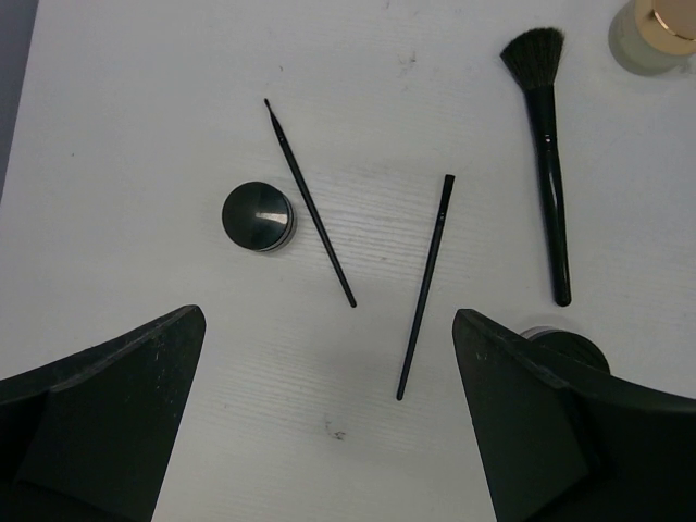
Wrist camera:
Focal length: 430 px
Question: quick q: pixel (48, 158) farther from cam than the black pot at (258, 215)?
Answer: yes

Question: i need the depth for the tan jar at (653, 32)
Tell me briefly.
Answer: Looks like 260 millimetres.

Question: Could you estimate how far the black pencil at (425, 288) is from the camera? Tell me briefly.
Answer: It's roughly 297 millimetres from the lens.

Question: Along the viewing direction, how far away is the thin black brush at (310, 204)? Tell me briefly.
Answer: Estimated at 303 millimetres.

Question: Find the distance between the powder brush at (547, 163) and the camera. Tell me briefly.
Answer: About 287 millimetres from the camera.

